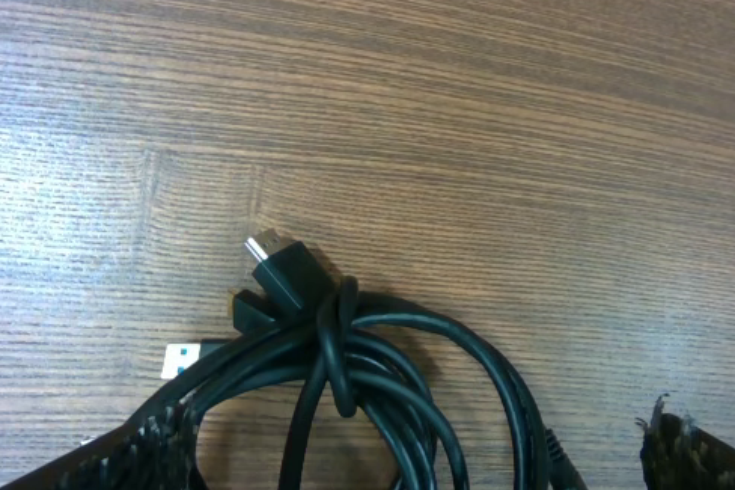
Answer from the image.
Along the tool axis, the knot near (336, 312) sits beyond the tool tip by 5.8 cm.
Seen from the wrist camera, the knot near (336, 312) is offset from the fingertips by 2.7 cm left.
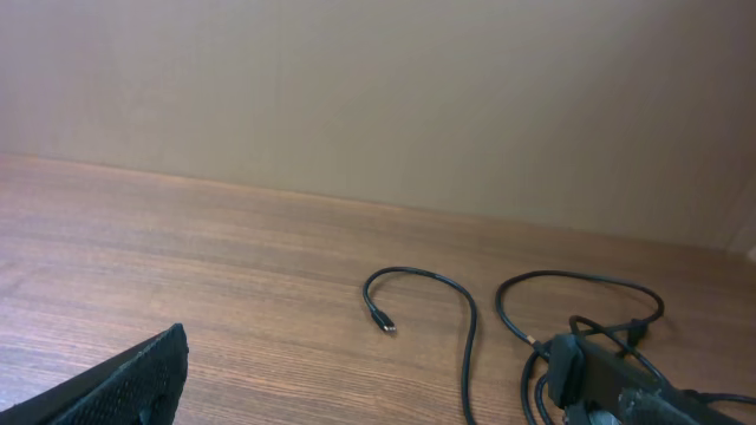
Along the tool axis, the small plug near (382, 319) sits beyond the tool tip by 22.7 cm.
Seen from the wrist camera, the small plug near (382, 319) is offset from the fingertips by 0.6 cm right.
